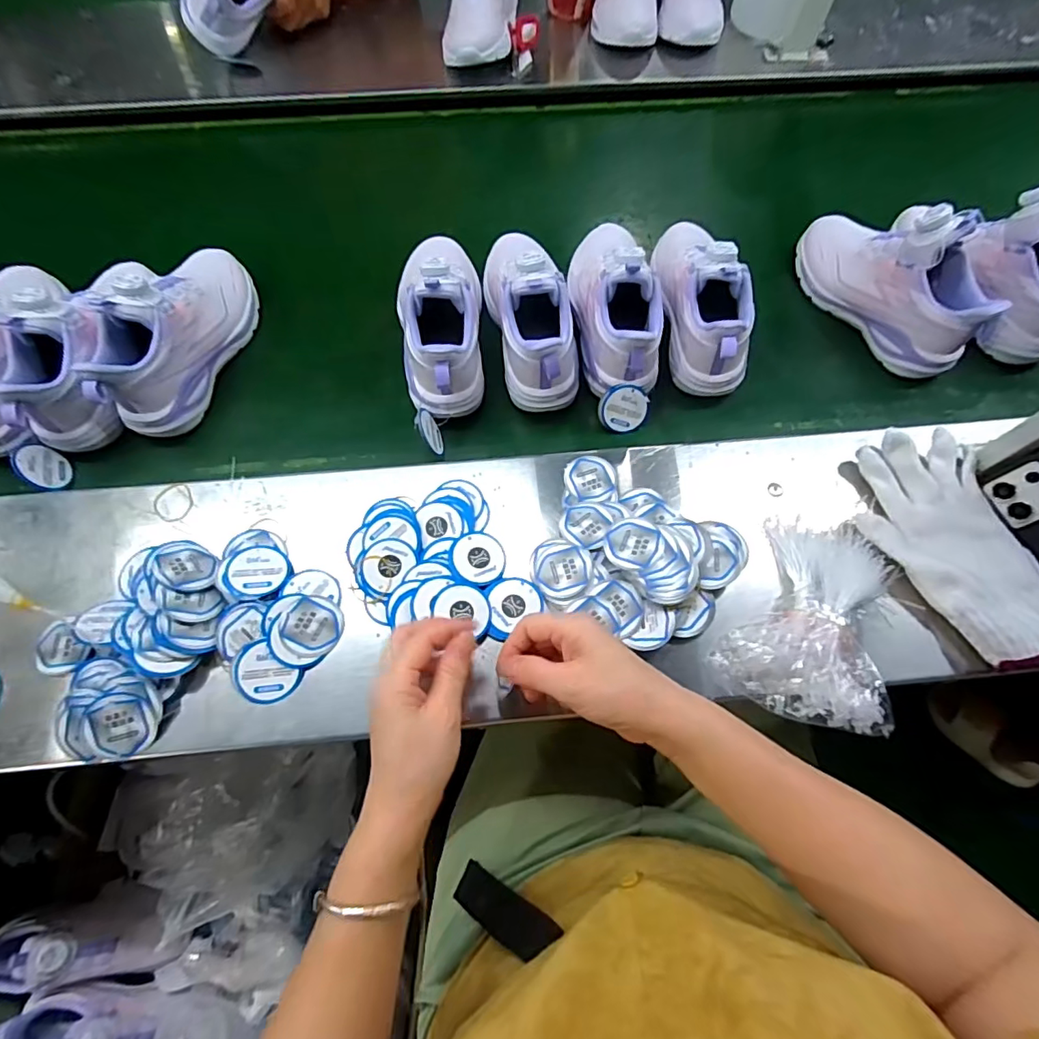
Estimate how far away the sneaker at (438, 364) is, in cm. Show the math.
Edges: (438, 236), (442, 420)
Physical size parallel to the image plane ≈ 18.6 cm
Apparent size = √((442 − 438)² + (420 − 236)²) = 184 px
Focal length ≈ 540 px
Distance = focal length × physical size ÷ apparent size = 540 × 18.6 ÷ 184 = 54.6 cm
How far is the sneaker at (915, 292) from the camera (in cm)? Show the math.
Edges: (809, 299), (1007, 300)
Physical size parallel to the image plane ≈ 20.8 cm
Apparent size = √((1007 − 809)² + (300 − 299)²) = 198 px
Distance = focal length × physical size ÷ apparent size = 540 × 20.8 ÷ 198 = 56.7 cm
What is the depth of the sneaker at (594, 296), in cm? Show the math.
Edges: (613, 222), (646, 393)
Physical size parallel to the image plane ≈ 17.7 cm
Apparent size = √((646 − 613)² + (393 − 222)²) = 174 px
Distance = focal length × physical size ÷ apparent size = 540 × 17.7 ÷ 174 = 54.9 cm
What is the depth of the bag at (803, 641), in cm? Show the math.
Edges: (802, 528), (803, 723)
Physical size parallel to the image plane ≈ 16.5 cm
Apparent size = √((803 − 802)² + (723 − 528)²) = 195 px
Distance = focal length × physical size ÷ apparent size = 540 × 16.5 ÷ 195 = 45.7 cm
